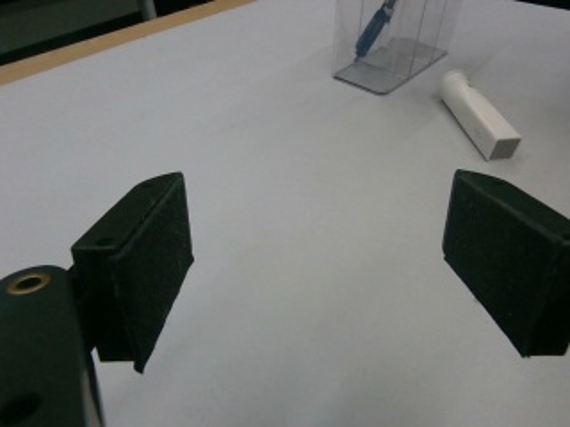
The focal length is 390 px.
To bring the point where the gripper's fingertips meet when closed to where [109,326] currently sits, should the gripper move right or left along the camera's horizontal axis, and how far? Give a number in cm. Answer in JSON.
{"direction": "left", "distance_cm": 4.7}

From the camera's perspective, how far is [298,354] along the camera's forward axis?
0.574 feet

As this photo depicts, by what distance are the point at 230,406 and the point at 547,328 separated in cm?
12.6

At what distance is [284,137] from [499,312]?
22.9cm

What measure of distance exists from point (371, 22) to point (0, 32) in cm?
166.2

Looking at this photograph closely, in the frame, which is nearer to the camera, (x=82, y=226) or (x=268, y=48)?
(x=82, y=226)

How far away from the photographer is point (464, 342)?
6.96 inches

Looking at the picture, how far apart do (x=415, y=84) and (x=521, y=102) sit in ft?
0.294

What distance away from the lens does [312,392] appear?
16.3cm

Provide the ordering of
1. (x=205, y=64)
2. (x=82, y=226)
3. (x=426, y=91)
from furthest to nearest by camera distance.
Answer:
(x=205, y=64) > (x=426, y=91) > (x=82, y=226)

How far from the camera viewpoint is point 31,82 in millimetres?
366

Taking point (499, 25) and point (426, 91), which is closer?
point (426, 91)

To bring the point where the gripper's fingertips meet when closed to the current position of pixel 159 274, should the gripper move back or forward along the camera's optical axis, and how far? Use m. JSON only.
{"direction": "back", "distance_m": 0.024}

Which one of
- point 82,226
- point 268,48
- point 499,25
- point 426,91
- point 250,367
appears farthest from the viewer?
point 499,25

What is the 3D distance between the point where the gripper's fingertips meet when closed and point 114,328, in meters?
0.061

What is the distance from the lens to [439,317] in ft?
0.611

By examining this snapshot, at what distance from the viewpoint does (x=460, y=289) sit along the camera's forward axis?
0.647 ft

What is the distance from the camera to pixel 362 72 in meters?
0.337

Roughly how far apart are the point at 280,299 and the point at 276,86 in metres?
0.226

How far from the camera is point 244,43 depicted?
0.425 meters

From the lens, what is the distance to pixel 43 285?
0.232 ft

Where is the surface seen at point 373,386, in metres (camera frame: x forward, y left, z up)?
(0.164, -0.038, -0.074)

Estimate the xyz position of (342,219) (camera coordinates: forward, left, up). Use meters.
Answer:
(0.234, -0.035, -0.004)

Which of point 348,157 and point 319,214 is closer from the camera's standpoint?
point 319,214

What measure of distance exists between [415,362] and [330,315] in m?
0.044

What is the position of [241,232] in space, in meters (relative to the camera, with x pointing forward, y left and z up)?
(0.229, 0.025, -0.011)

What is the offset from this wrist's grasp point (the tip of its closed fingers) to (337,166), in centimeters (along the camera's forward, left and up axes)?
(15.9, -2.5, 3.5)
